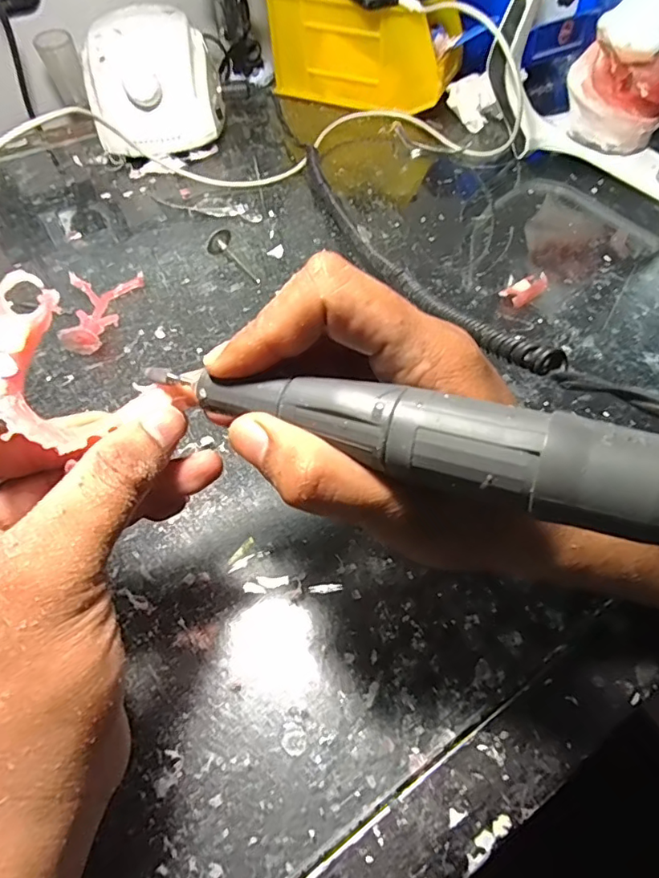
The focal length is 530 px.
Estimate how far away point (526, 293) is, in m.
0.354
